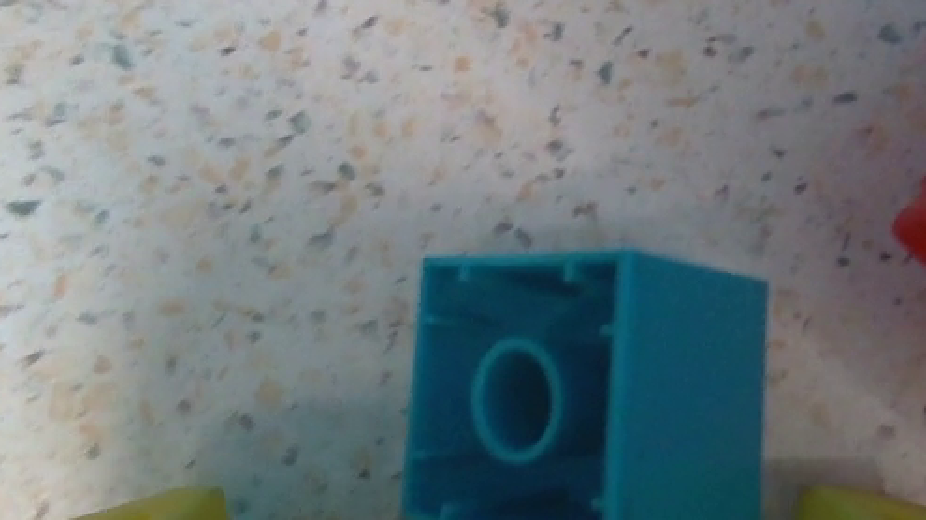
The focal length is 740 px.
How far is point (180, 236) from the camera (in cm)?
10.3
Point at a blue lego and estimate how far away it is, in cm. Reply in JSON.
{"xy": [584, 419], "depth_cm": 7.9}
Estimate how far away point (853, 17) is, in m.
0.102
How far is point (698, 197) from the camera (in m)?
0.100
